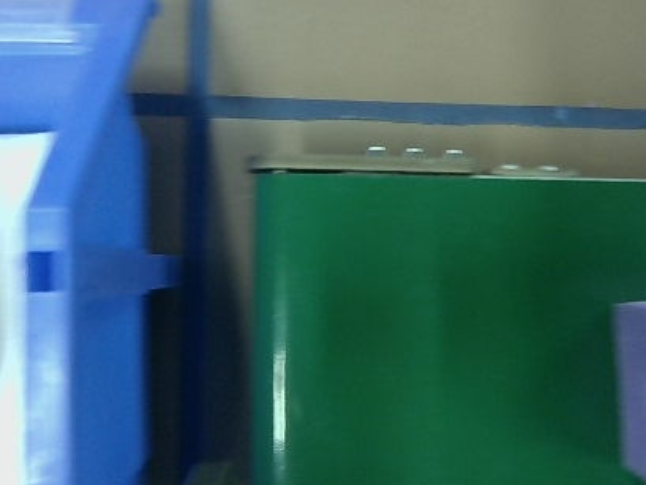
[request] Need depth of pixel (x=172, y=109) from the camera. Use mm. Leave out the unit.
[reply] 328
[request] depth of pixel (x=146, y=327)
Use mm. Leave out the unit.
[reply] 324
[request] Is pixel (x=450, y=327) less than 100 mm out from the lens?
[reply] No
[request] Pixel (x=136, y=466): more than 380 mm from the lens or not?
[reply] No
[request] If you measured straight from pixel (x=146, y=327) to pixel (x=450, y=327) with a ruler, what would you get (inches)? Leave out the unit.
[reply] 5.5
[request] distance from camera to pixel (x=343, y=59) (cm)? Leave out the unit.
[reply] 32.7
